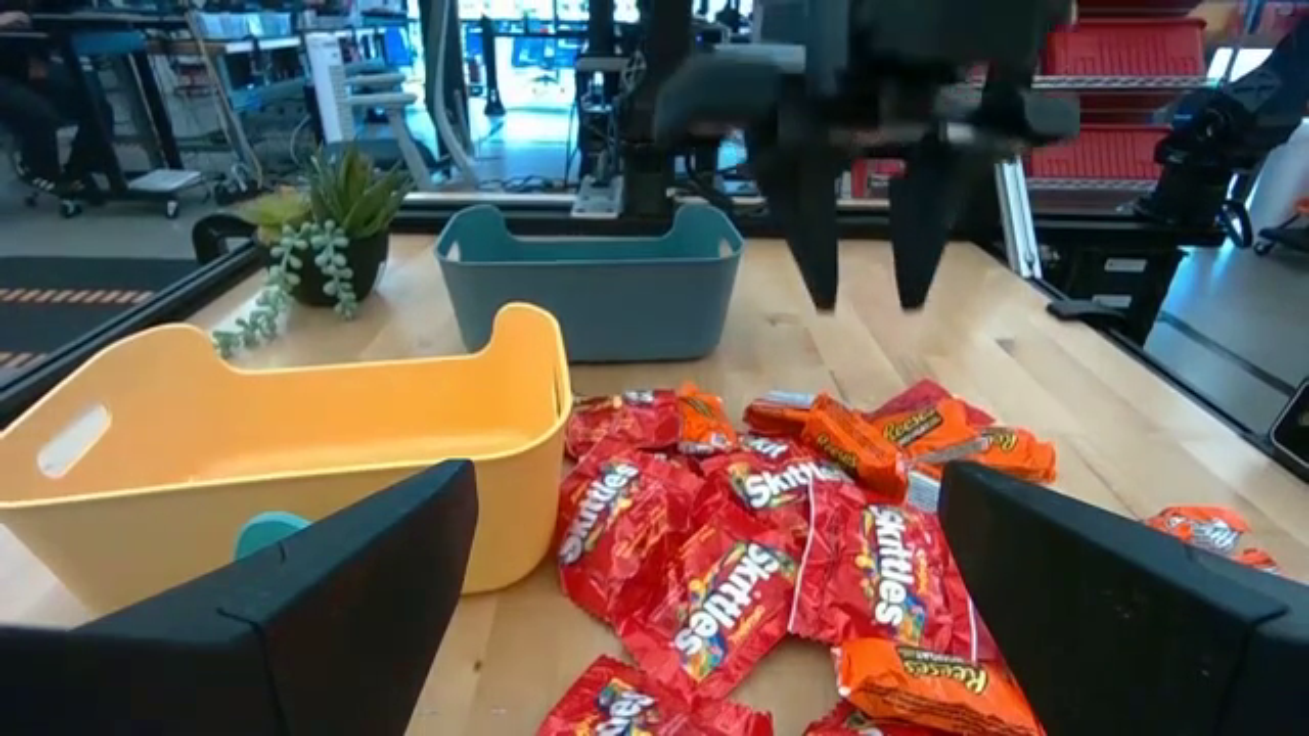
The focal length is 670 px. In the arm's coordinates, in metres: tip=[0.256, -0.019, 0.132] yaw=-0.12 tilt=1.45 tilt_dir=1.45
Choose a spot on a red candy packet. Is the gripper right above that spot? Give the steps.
Red candy packet: at (698, 636)
Spot straight below the gripper: below the picture
Error right in the picture ≈ 0.004 m
Error up in the picture ≈ 0.088 m
Picture right, in the arm's axes = (cos(yaw), sin(yaw)) = (cos(-0.12), sin(-0.12)) = (0.993, -0.120)
Picture up, in the arm's axes = (-sin(yaw), cos(yaw)) = (0.120, 0.993)
Move = error right × picture right + error up × picture up = 0.004 × (0.993, -0.120) + 0.088 × (0.120, 0.993) = (0.015, 0.087) m
Target = tip + move = (0.256, -0.019) + (0.015, 0.087) = (0.271, 0.068) m
Length of the move = √(0.015² + 0.087²) = 0.088 m
Lined up (within 0.02 m)? 0.088 ≥ 0.02, so no
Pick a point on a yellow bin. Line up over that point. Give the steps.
Yellow bin: at (174, 442)
Spot straight below the gripper: below the picture
Error right in the picture ≈ -0.248 m
Error up in the picture ≈ 0.181 m
Picture right, in the arm's axes = (cos(yaw), sin(yaw)) = (cos(-0.12), sin(-0.12)) = (0.993, -0.120)
Picture up, in the arm's axes = (-sin(yaw), cos(yaw)) = (0.120, 0.993)
Move = error right × picture right + error up × picture up = -0.248 × (0.993, -0.120) + 0.181 × (0.120, 0.993) = (-0.225, 0.209) m
Target = tip + move = (0.256, -0.019) + (-0.225, 0.209) = (0.031, 0.190) m
Length of the move = √((-0.225)² + 0.209²) = 0.307 m
Already lined up (within 0.02 m)? 0.307 ≥ 0.02, so no
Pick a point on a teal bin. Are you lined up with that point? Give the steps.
Teal bin: at (635, 293)
Spot straight below the gripper: below the picture
Error right in the picture ≈ -0.028 m
Error up in the picture ≈ 0.314 m
Picture right, in the arm's axes = (cos(yaw), sin(yaw)) = (cos(-0.12), sin(-0.12)) = (0.993, -0.120)
Picture up, in the arm's axes = (-sin(yaw), cos(yaw)) = (0.120, 0.993)
Move = error right × picture right + error up × picture up = -0.028 × (0.993, -0.120) + 0.314 × (0.120, 0.993) = (0.010, 0.315) m
Target = tip + move = (0.256, -0.019) + (0.010, 0.315) = (0.266, 0.296) m
Length of the move = √(0.010² + 0.315²) = 0.315 m
Lined up (within 0.02 m)? 0.315 ≥ 0.02, so no
